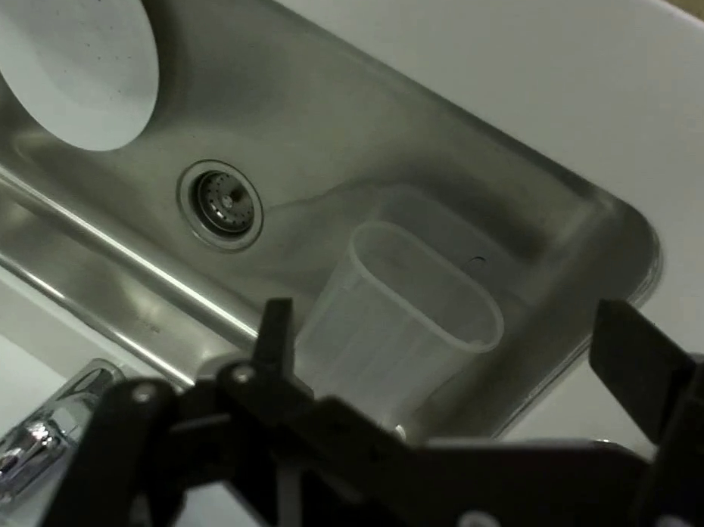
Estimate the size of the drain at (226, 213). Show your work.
Physical size ≈ 11.2 cm
Opposite edges: (194, 164), (247, 245)
Apparent size = sqrt((247 - 194)^2 + (245 - 164)^2) = 97 px
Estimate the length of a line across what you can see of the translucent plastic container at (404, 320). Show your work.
Physical size ≈ 15.7 cm
Opposite edges: (323, 291), (463, 367)
Apparent size = sqrt((463 - 323)^2 + (367 - 291)^2) = 159 px
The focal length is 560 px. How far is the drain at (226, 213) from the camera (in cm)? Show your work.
Distance = focal length * physical size / apparent size = 560 * 11.2 / 97 = 64.7 cm
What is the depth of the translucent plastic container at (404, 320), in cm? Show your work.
Distance = focal length * physical size / apparent size = 560 * 15.7 / 159 = 55.3 cm
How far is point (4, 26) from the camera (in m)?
0.637
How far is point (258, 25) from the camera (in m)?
0.523
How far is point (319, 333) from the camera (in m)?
0.595
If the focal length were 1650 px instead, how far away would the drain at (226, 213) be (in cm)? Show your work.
Distance = focal length * physical size / apparent size = 1650 * 11.2 / 97 = 190.5 cm
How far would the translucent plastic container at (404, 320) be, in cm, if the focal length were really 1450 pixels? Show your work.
Distance = focal length * physical size / apparent size = 1450 * 15.7 / 159 = 143.2 cm
